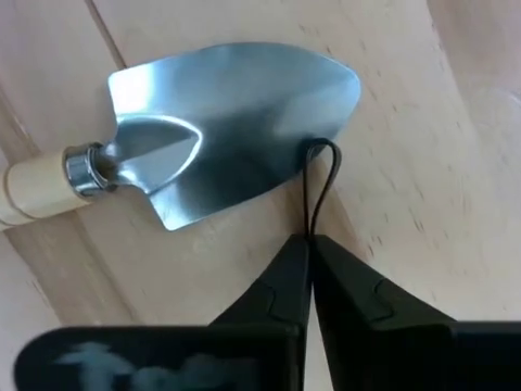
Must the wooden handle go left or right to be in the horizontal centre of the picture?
Right.
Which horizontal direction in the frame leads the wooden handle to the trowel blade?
Right.
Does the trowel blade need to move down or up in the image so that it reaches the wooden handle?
Down.
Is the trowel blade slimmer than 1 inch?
No.
